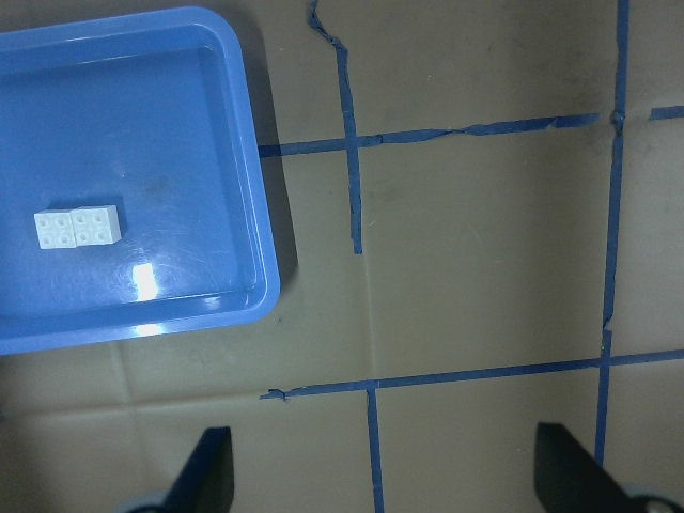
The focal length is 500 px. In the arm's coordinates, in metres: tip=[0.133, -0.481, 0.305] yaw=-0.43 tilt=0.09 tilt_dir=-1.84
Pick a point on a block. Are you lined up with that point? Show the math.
Block: pixel (53, 223)
Where the gripper would land: (352, 251)
Offset right in the image: about -0.261 m
Offset up in the image: about 0.037 m
Image right, in the arm's axes = (cos(yaw), sin(yaw)) = (cos(-0.43), sin(-0.43)) = (0.909, -0.417)
Image up, in the arm's axes = (-sin(yaw), cos(yaw)) = (0.417, 0.909)
Move = offset right * image right + offset up * image up = -0.261 * (0.909, -0.417) + 0.037 * (0.417, 0.909) = (-0.222, 0.142) m
Goal = tip + move = (0.133, -0.481) + (-0.222, 0.142) = (-0.089, -0.339) m
Distance to move = sqrt((-0.222)^2 + 0.142^2) = 0.264 m
Lined up (within 0.02 m)? 0.264 >= 0.02, so no
